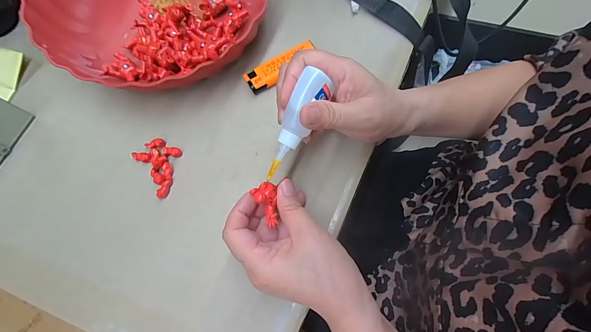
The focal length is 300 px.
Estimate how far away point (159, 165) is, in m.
0.284
